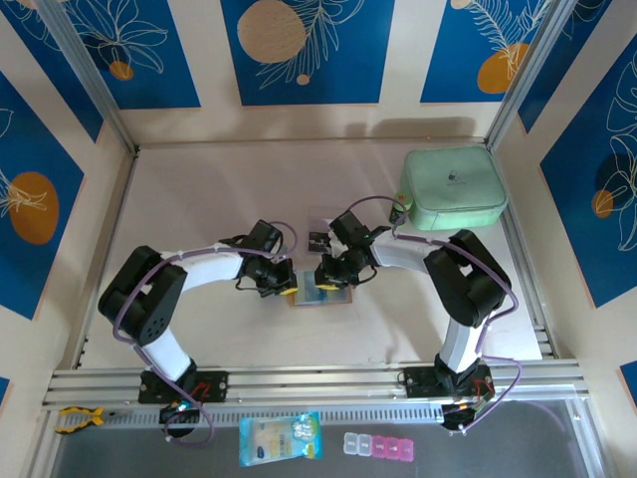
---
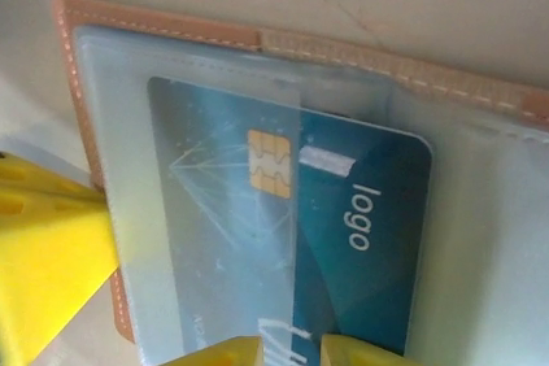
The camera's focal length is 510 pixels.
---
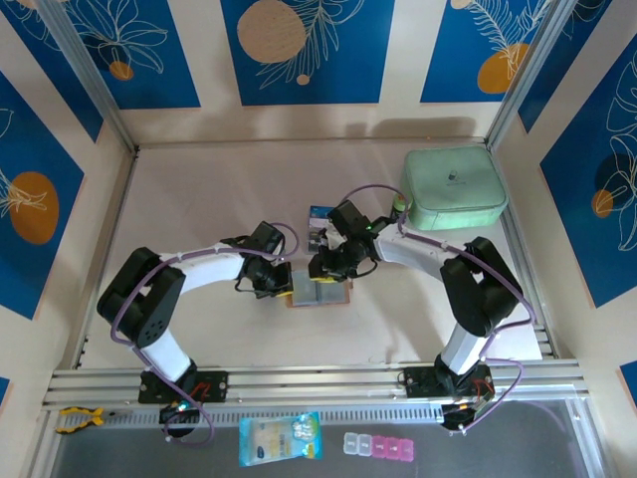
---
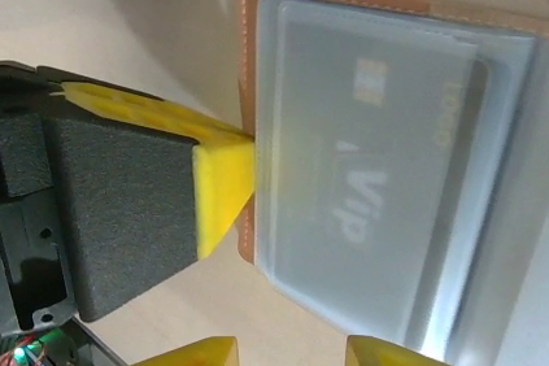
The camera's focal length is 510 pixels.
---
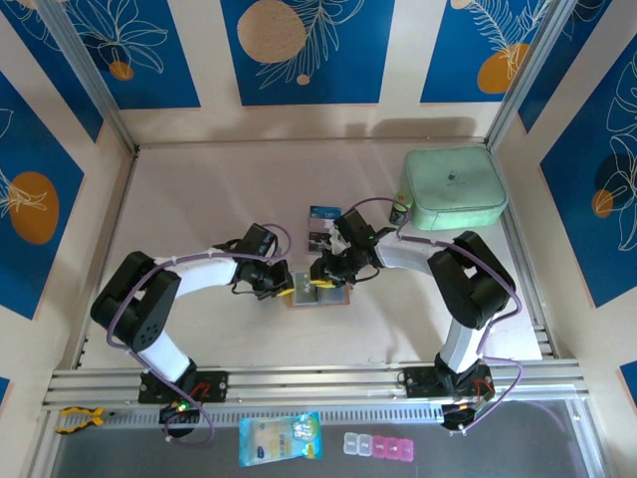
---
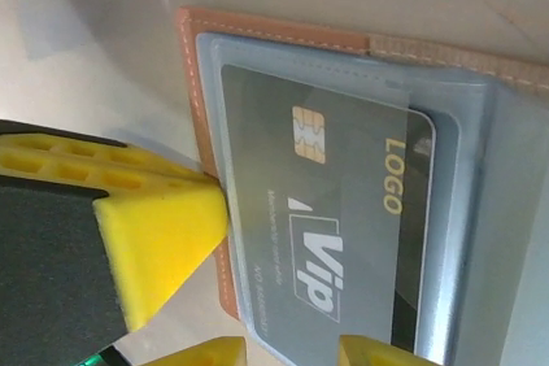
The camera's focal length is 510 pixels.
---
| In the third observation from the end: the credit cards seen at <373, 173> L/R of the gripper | right |
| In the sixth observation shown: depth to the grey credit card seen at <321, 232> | 11 centimetres |
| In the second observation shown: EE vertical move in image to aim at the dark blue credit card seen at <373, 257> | up |
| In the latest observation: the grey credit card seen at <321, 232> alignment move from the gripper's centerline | 1 centimetre to the right, then 1 centimetre up |
